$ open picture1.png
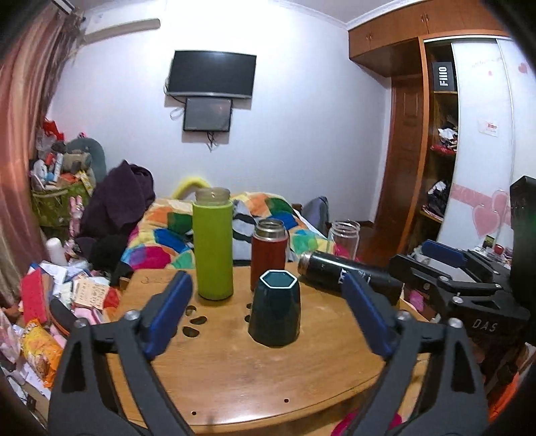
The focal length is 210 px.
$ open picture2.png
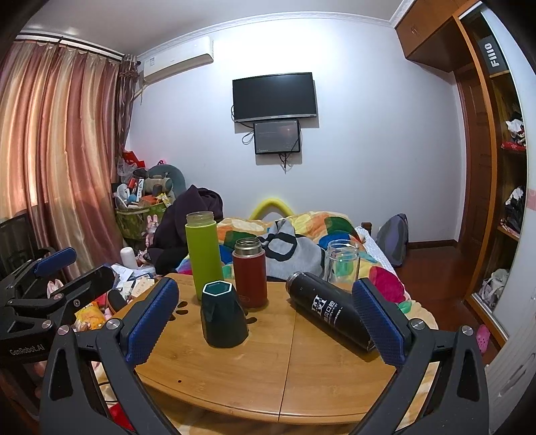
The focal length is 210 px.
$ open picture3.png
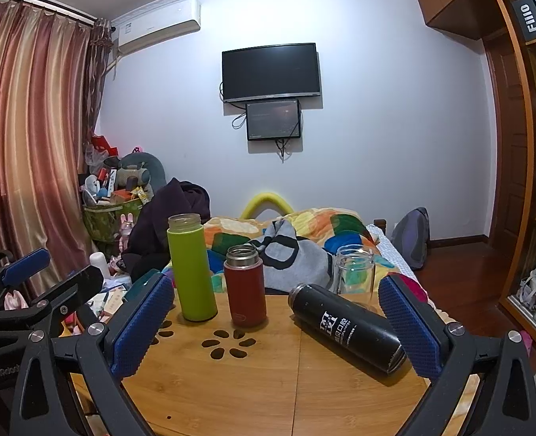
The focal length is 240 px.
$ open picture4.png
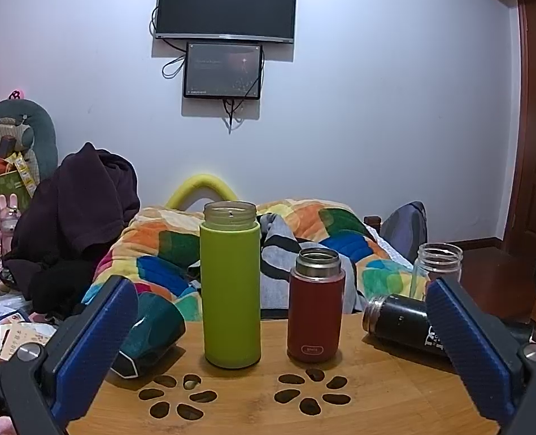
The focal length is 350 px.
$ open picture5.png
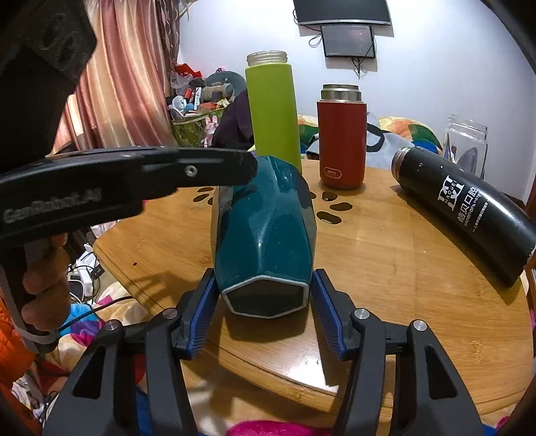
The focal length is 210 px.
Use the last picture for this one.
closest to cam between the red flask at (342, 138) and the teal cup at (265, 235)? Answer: the teal cup
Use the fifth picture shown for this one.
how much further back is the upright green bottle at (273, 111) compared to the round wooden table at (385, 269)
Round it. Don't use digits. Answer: ten centimetres
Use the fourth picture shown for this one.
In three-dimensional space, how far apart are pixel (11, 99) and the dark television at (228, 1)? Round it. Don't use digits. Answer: one hundred thirty-eight centimetres
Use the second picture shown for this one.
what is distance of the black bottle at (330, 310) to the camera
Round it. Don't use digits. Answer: twenty-eight centimetres
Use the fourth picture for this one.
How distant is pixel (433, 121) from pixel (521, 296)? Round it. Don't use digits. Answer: one hundred twenty-three centimetres
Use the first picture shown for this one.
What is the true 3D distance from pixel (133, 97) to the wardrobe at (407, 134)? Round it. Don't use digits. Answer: two hundred eighty-five centimetres
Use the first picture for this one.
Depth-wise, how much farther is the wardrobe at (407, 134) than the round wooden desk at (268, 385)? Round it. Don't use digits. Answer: one hundred sixty-nine centimetres
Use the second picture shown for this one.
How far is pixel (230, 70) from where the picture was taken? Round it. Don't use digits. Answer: one hundred sixty-two centimetres
